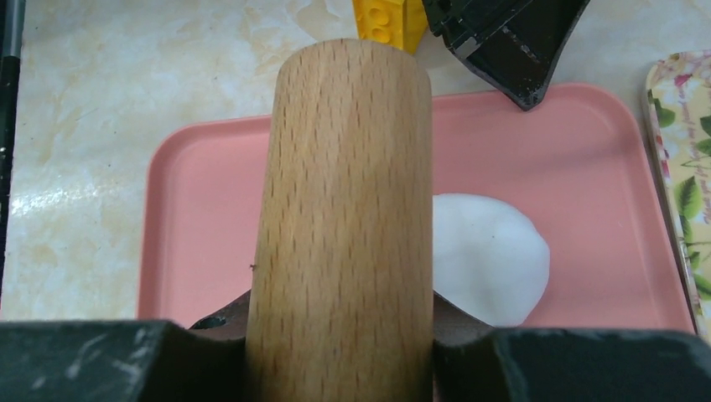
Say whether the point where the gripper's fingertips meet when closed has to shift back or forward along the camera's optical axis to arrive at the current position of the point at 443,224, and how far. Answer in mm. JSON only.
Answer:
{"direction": "forward", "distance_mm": 51}

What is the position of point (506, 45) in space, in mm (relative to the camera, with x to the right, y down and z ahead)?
(77, -81, 184)

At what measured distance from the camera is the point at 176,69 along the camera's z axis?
0.894 feet

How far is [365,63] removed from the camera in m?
0.080

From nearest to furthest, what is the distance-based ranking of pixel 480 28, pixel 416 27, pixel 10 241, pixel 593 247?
1. pixel 480 28
2. pixel 593 247
3. pixel 416 27
4. pixel 10 241

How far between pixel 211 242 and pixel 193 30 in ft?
0.555

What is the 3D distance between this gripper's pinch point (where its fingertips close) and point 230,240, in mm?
115

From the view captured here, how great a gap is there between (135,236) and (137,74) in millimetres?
127

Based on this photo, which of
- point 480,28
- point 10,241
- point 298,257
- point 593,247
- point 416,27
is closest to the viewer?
point 298,257

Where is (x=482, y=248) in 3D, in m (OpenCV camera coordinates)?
(0.067, 0.024, 0.191)

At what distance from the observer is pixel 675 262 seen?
195mm

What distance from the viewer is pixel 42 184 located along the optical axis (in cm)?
26.2

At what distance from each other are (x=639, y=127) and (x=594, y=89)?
37mm

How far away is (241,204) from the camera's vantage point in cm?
23.9

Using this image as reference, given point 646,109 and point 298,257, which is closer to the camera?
point 298,257

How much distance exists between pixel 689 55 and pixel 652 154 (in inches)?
2.48

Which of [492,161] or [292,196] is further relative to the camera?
[492,161]

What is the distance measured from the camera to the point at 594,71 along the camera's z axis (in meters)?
0.236

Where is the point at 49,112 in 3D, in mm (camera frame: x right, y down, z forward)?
(-236, -70, 276)

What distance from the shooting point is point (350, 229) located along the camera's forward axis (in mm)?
68

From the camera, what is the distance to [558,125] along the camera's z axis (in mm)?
228

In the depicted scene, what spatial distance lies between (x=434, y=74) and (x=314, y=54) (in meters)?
0.185

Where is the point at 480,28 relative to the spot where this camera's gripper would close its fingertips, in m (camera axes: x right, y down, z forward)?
(0.058, -0.096, 0.006)

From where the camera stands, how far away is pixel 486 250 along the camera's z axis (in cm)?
19.0

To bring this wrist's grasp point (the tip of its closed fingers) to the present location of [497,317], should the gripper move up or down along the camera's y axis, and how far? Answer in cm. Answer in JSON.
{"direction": "down", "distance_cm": 3.8}

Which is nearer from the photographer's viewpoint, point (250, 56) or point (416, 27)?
point (416, 27)

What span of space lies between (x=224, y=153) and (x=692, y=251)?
0.290m
